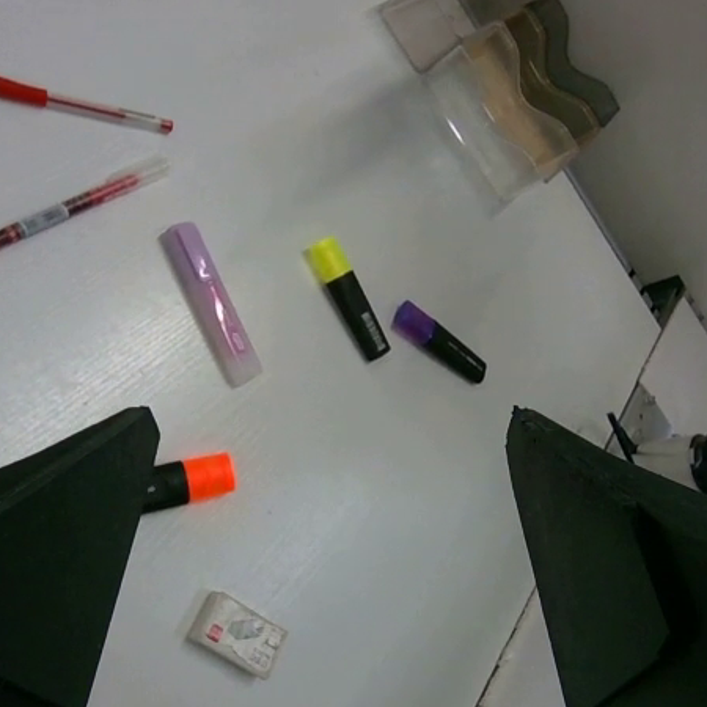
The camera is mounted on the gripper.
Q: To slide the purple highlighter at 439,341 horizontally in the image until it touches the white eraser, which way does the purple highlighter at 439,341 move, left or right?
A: Left
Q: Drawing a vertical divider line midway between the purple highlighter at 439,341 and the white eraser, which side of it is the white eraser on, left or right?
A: Left
